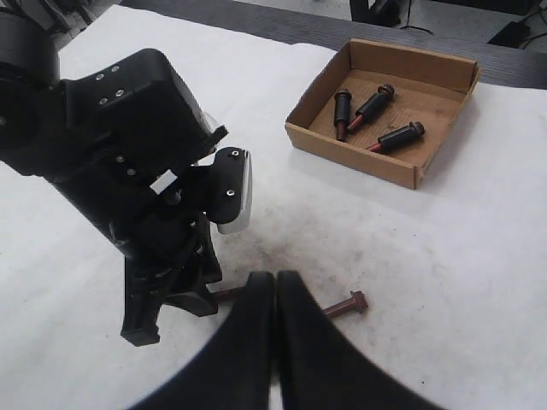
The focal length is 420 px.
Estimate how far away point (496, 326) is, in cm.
33.8
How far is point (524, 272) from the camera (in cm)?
35.5
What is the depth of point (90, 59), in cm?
72.0
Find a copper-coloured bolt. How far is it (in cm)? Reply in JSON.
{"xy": [355, 303], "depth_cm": 36.4}
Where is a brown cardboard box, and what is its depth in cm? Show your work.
Pixel: (433, 83)
Edge pixels: (314, 80), (450, 127)
Size in the image = √((450 − 314)² + (127 − 80)²) = 144 px
Physical size ≈ 16.1 cm
Distance = focal length × physical size / size in the image = 420 × 16.1 / 144 = 47.0 cm
